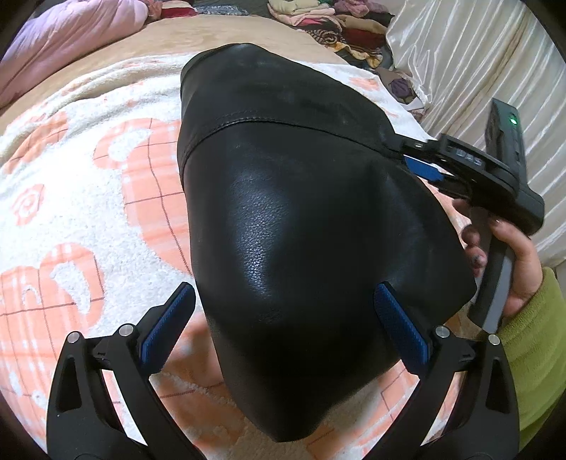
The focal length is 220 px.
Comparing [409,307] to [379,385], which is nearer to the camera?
[409,307]

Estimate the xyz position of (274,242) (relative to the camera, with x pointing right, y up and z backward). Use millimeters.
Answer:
(-3, -7, -88)

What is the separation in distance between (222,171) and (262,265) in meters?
0.048

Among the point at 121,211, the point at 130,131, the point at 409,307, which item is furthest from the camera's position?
the point at 130,131

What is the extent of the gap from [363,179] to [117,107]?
1.050 ft

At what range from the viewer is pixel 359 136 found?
0.142 m

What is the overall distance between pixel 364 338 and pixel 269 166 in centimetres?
9.7

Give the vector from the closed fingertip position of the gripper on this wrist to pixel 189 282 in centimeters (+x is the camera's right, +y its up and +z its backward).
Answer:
(-7.0, -0.7, -1.8)

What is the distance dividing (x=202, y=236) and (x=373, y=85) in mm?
628

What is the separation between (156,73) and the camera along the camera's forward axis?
248 millimetres

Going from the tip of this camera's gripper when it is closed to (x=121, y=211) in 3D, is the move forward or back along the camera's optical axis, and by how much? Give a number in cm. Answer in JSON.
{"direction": "forward", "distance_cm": 2.5}

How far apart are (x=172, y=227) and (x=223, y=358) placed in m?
0.116

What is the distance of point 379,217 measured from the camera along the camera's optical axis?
114 mm

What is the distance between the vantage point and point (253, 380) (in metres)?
0.082

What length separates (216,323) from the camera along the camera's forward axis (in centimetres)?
9.2

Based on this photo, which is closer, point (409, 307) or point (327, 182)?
point (409, 307)

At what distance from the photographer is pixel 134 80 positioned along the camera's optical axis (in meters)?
0.230

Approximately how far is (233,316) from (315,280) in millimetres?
38

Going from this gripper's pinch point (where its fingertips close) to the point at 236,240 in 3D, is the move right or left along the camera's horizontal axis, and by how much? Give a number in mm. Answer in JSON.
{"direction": "left", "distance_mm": 19}

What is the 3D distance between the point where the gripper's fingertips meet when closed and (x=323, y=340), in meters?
0.050

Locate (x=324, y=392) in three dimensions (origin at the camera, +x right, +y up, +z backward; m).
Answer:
(0.021, -0.084, -0.085)

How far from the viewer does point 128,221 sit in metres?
0.154

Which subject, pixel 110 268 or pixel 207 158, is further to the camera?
pixel 110 268

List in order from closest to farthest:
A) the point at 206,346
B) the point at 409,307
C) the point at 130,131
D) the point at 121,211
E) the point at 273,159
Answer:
the point at 409,307, the point at 273,159, the point at 206,346, the point at 121,211, the point at 130,131

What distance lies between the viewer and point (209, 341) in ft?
0.430

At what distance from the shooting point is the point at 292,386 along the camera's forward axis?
81 millimetres

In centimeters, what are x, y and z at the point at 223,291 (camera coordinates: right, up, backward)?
(-2.5, -2.8, -8.8)
